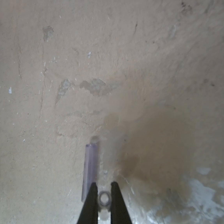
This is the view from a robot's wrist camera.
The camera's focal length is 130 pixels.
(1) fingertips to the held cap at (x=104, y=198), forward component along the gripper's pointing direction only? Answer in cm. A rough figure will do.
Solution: 1 centimeter.
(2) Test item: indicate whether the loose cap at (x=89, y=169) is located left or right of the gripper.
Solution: Left.
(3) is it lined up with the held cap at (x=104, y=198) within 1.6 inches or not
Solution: Yes.
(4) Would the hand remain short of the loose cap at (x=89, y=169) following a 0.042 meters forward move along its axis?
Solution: No.
